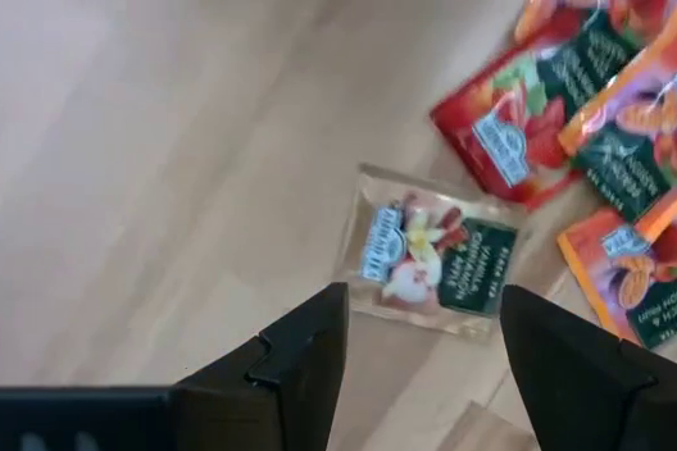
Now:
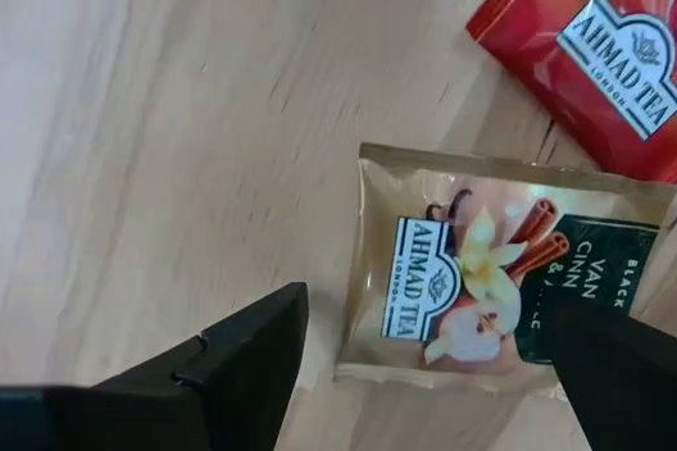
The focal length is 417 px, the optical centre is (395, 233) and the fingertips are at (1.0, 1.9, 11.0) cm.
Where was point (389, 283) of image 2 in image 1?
[366, 243]
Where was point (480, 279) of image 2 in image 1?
[417, 247]
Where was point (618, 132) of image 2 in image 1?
[497, 181]
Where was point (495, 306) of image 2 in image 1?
[425, 266]
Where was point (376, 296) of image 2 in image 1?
[358, 250]
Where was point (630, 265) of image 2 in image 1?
[503, 252]
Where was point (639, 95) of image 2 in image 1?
[508, 163]
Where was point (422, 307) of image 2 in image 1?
[383, 260]
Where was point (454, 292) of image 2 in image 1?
[402, 253]
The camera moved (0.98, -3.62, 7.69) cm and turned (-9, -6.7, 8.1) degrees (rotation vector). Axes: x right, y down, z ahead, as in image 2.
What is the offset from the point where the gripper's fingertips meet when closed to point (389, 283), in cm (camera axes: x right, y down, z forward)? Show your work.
Same point in image 1: (366, 243)
Lens distortion: small
Without the rotation = (366, 243) rotated by (9, 6.7, -8.1) degrees = (412, 178)
Parallax in y = 178 − 283 = -105 px
Pixels from centre = 178 − 233 = -55 px
Depth = (focal length × move down − pixels from centre × move ahead) / parallax = (417 × (-3.62) − (-55) × 7.69) / (-105) = (-1509.54 − (-422.95)) / (-105) = -1086.59 / (-105) = 10.3 cm
Right of the camera = (x − centre x) × depth / focal length = (389 − 395) × 10.3 / 417 = -0.1 cm
Down from the camera = (y − centre y) × depth / focal length = (283 − 233) × 10.3 / 417 = 1.2 cm
From the fingertips = (right, down, depth) − fingertips = (-0.1, 1.2, 10.3) − (1.0, 1.9, 11.0) = (-1.1, -0.7, -0.7) cm
Between the fingers? yes
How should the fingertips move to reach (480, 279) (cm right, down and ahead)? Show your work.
Same point in image 1: (417, 247)
Lens distortion: small
Without the rotation = (417, 247) rotated by (9, 6.7, -8.1) degrees = (464, 174)
Parallax in y = 174 − 279 = -105 px
Pixels from centre = 174 − 233 = -59 px
Depth = (focal length × move down − pixels from centre × move ahead) / parallax = (417 × (-3.62) − (-59) × 7.69) / (-105) = (-1509.54 − (-453.71)) / (-105) = -1055.83 / (-105) = 10.1 cm
Right of the camera = (x − centre x) × depth / focal length = (480 − 395) × 10.1 / 417 = 2.1 cm
Down from the camera = (y − centre y) × depth / focal length = (279 − 233) × 10.1 / 417 = 1.1 cm
From the fingertips = (right, down, depth) − fingertips = (2.1, 1.1, 10.1) − (1.0, 1.9, 11.0) = (1.1, -0.8, -0.9) cm
Between the fingers? maybe
